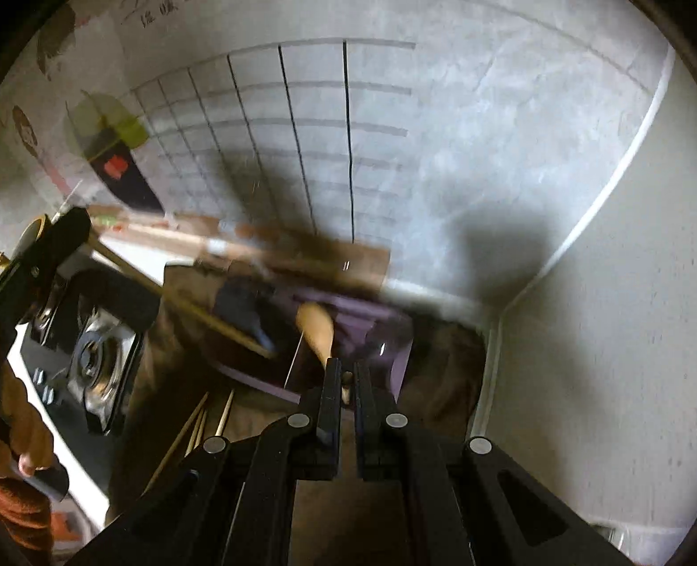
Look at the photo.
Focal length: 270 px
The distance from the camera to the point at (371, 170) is 19.1 cm.
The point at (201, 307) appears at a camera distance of 36.3 cm.
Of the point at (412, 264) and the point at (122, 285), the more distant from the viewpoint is the point at (122, 285).
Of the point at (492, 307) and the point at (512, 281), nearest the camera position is the point at (512, 281).
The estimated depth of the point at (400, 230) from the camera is 23.9 cm.
